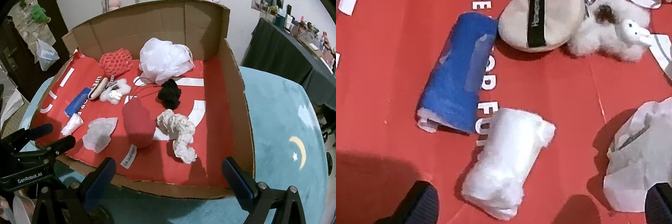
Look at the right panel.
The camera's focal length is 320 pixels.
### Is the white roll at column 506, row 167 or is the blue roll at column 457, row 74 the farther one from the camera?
blue roll

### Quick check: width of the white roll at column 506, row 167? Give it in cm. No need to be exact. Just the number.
2

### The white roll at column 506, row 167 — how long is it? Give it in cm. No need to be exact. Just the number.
5

